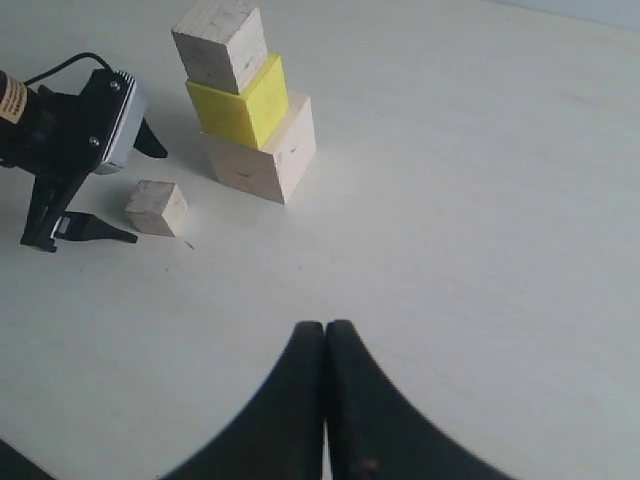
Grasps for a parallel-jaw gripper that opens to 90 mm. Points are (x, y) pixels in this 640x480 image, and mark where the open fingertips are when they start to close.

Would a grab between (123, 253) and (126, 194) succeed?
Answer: No

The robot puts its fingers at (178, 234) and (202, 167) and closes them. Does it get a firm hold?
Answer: No

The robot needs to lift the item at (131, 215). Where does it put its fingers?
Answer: [[130, 226], [192, 202]]

